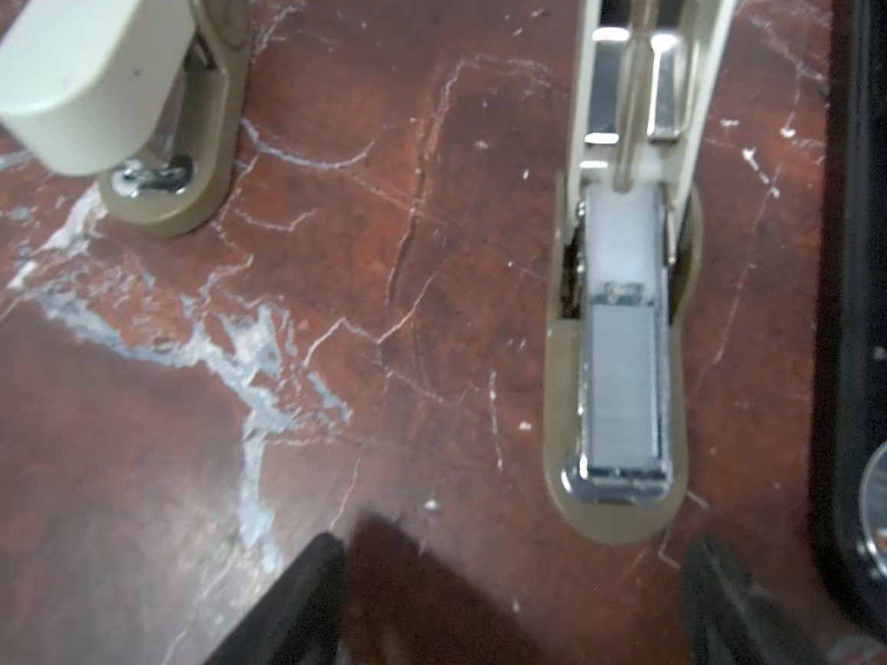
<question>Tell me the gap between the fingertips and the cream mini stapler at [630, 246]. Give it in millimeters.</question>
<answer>I estimate 59mm.</answer>
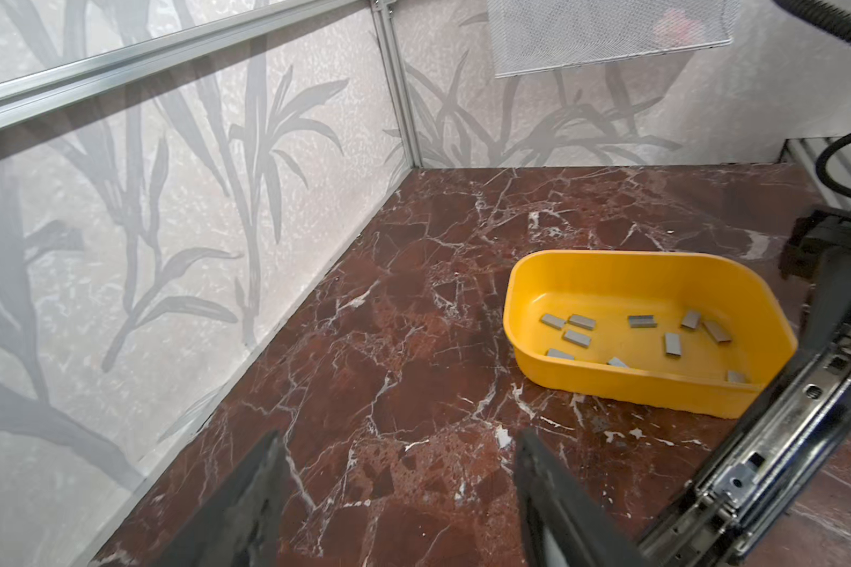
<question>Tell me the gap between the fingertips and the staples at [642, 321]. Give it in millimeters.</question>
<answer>I estimate 438mm.</answer>
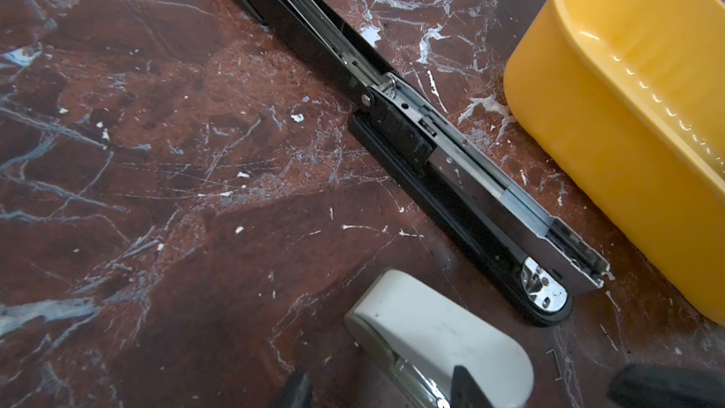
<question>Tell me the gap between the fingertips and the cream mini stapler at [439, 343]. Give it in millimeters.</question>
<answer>I estimate 24mm.</answer>
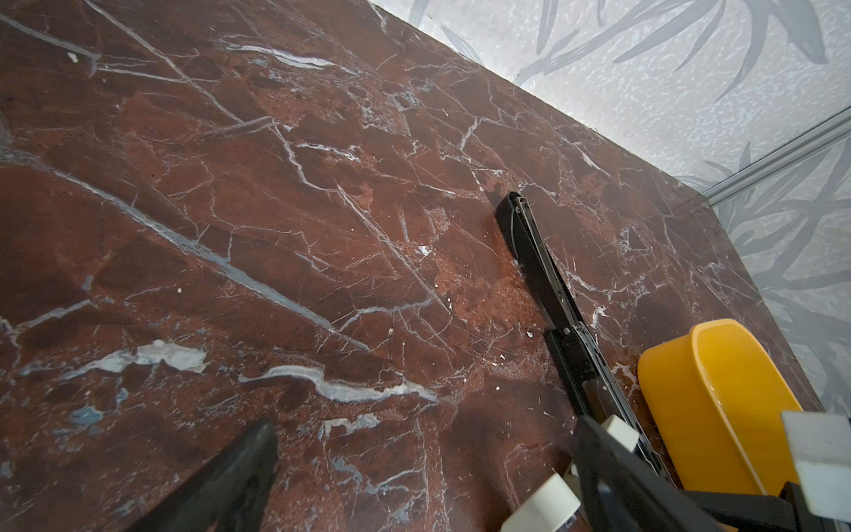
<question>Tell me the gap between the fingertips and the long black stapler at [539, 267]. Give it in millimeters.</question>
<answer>I estimate 234mm.</answer>
